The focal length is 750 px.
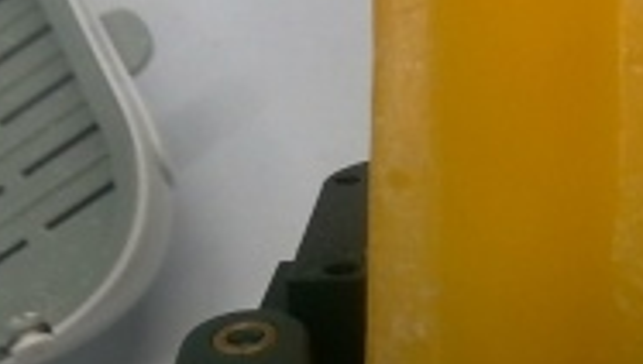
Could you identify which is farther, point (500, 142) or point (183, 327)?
point (183, 327)

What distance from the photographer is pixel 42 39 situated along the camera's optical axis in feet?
0.711

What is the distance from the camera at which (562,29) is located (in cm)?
7.3

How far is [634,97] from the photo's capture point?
71 mm

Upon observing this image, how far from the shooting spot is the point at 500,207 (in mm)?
71

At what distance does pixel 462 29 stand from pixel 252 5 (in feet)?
0.638

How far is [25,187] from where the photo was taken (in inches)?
8.23

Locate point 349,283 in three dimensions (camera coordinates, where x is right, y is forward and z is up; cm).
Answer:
(0.3, 8.4, -1.1)

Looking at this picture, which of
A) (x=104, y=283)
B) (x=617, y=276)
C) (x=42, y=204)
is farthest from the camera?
(x=42, y=204)

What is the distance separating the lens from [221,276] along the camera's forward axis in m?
0.231

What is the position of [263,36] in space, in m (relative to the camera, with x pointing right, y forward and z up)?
(-0.018, 0.257, 0.048)

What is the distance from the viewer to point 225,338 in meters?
0.080

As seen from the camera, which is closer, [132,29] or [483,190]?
[483,190]

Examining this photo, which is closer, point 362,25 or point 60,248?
point 60,248

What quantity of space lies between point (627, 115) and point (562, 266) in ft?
0.054

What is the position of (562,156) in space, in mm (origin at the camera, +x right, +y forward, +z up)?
(24, 71, 3)

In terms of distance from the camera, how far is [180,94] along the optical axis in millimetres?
253

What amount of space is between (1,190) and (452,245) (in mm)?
168

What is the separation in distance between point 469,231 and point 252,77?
0.616 feet

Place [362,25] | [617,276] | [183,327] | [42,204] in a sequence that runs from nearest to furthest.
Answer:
[617,276] → [42,204] → [183,327] → [362,25]

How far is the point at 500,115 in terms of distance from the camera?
7.3cm

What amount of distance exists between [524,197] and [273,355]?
0.097 feet

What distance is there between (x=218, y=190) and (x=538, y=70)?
0.577 feet
